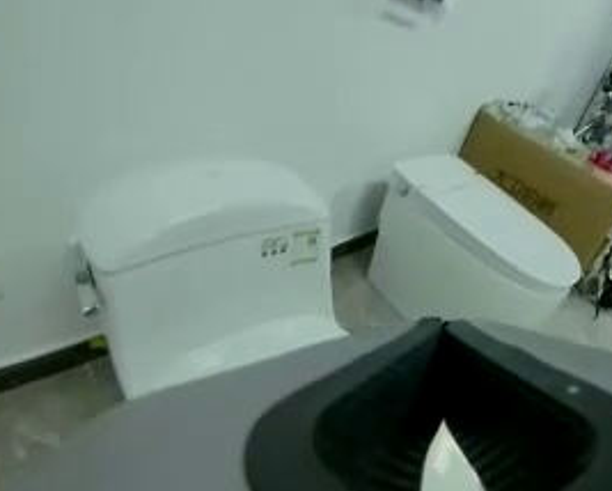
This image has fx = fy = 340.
Determine whether pixel (381, 191) is positioned at a distance of less than 0.6m from the camera. Reply YES or NO. Answer: NO
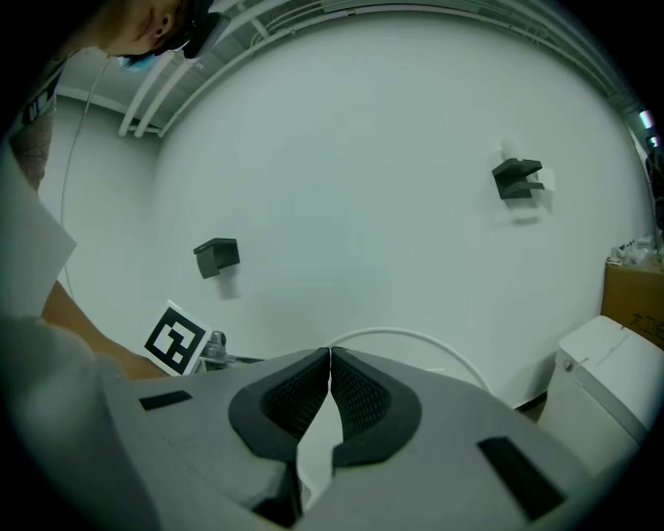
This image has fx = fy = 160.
Determine whether pixel (298, 154) is positioned at a distance of less than 0.3m from the camera. Reply YES or NO. Answer: NO
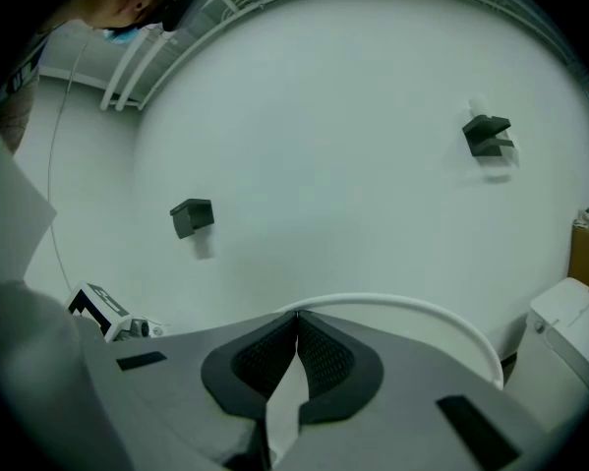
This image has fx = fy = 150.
Determine whether pixel (220, 176) is positioned at a distance of less than 1.2m from the camera. Reply YES or NO. Answer: YES
